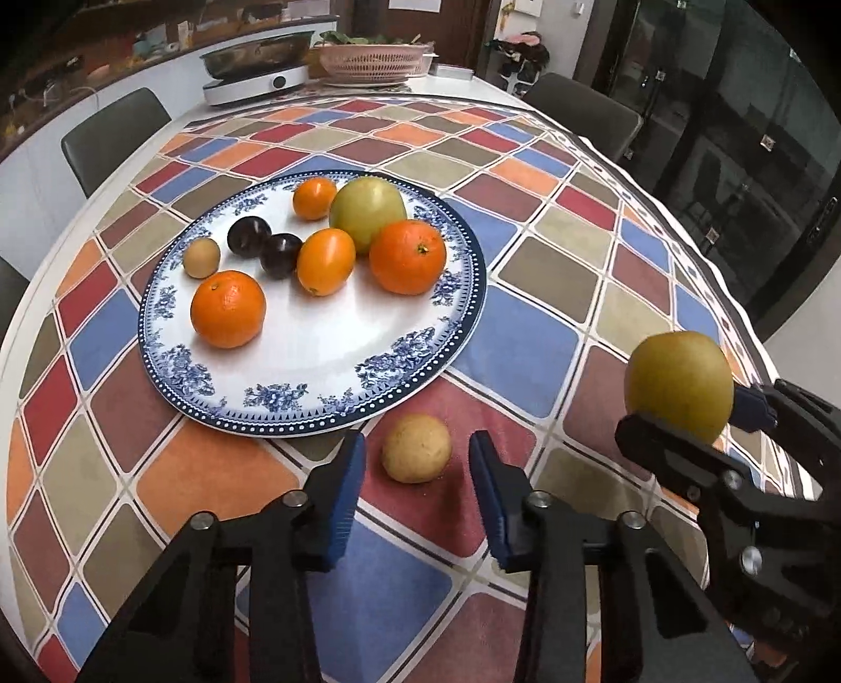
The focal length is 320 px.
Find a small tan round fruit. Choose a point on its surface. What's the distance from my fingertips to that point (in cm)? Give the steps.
Where the fingertips would meet: pixel (416, 441), depth ≈ 13.1 cm
Small tan round fruit: pixel (419, 446), depth ≈ 11.4 cm
Ahead = object depth - fingertip depth = 11.4 - 13.1 = -1.7 cm
Right of the fingertips ≈ 0.1 cm
Down from the fingertips ≈ -0.2 cm
Distance = sqrt(ahead^2 + right^2 + down^2) = sqrt((-1.7)^2 + 0.1^2 + (-0.2)^2) = 1.7 cm
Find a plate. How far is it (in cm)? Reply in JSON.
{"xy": [334, 361], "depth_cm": 14.8}
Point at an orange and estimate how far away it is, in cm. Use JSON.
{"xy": [229, 304], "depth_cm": 12.9}
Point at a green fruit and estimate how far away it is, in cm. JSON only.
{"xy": [678, 378], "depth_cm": 8.1}
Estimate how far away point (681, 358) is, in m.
0.082
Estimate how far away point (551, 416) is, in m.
0.150
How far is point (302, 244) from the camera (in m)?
0.166
